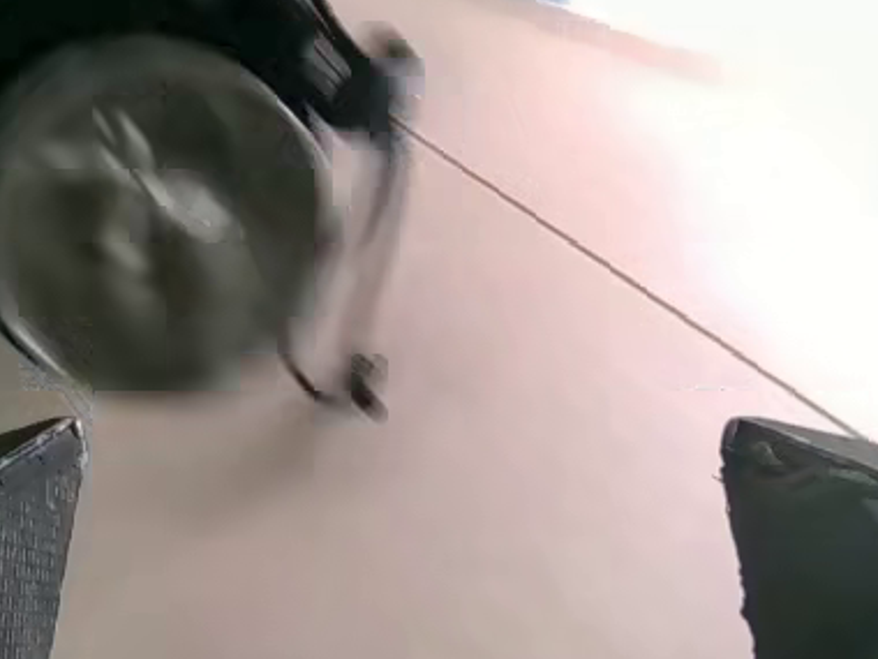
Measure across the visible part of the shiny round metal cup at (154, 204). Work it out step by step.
Actual size ~ 5.0 cm
Endpoints: (10, 339), (272, 94)
Apparent size = sqrt((272 - 10)**2 + (339 - 94)**2) = 359 px
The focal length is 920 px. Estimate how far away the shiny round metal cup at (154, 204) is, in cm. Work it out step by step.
Depth = focal length * actual size / apparent size = 920 * 5.0 / 359 = 12.8 cm
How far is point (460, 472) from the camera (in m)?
0.212
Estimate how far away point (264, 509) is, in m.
0.196
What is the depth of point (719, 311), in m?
0.266
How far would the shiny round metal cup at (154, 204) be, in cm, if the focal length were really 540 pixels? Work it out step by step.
Depth = focal length * actual size / apparent size = 540 * 5.0 / 359 = 7.5 cm
